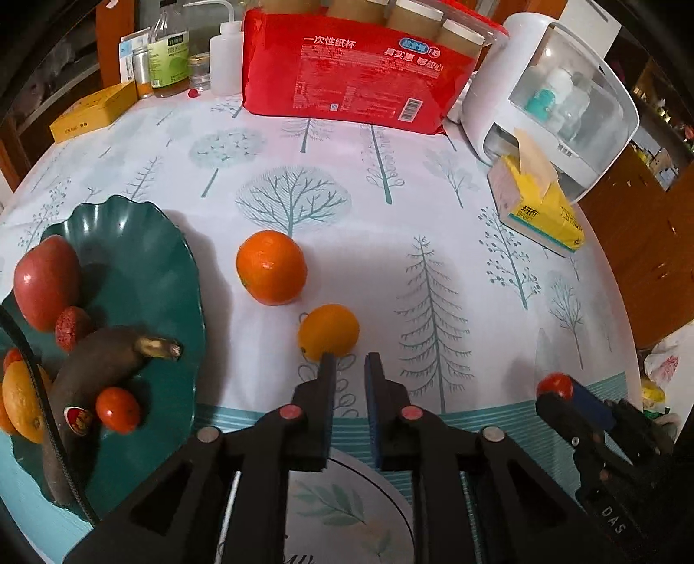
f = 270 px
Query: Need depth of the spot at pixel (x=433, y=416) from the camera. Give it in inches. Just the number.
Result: 3.0
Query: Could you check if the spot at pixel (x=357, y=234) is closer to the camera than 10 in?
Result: Yes
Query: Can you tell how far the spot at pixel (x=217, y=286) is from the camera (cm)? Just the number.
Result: 16.7
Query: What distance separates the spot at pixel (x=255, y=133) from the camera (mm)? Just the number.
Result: 253
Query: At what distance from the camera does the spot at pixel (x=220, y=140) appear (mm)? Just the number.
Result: 238
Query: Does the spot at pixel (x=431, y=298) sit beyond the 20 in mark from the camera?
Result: No
